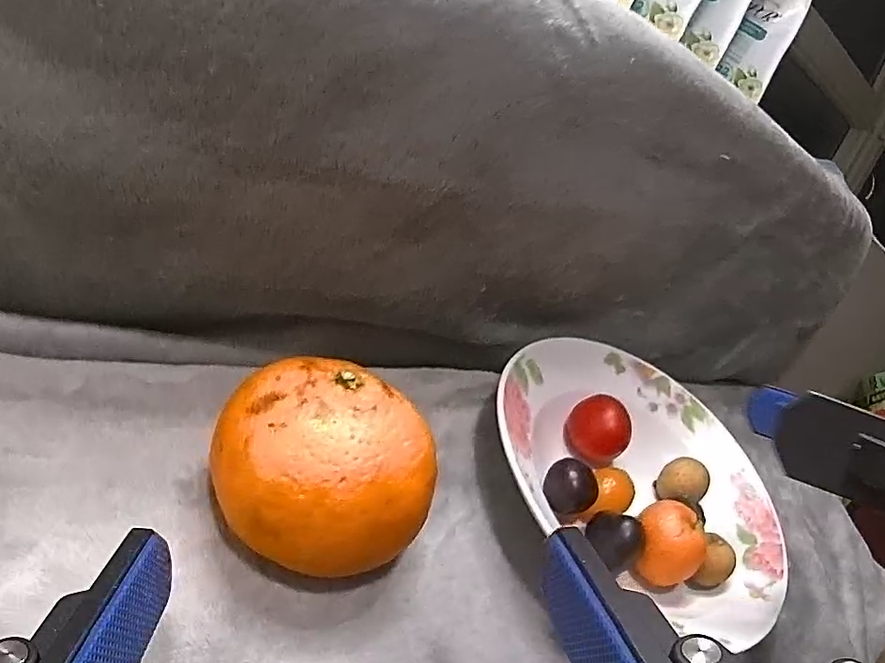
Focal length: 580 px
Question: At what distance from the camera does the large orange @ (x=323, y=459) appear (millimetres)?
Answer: ~156 mm

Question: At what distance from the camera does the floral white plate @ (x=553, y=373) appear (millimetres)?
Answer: ~276 mm

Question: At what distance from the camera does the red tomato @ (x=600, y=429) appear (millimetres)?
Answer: ~255 mm

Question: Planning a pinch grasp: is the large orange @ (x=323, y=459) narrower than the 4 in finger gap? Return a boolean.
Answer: true

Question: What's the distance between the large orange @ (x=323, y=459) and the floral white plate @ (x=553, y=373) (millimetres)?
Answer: ~163 mm

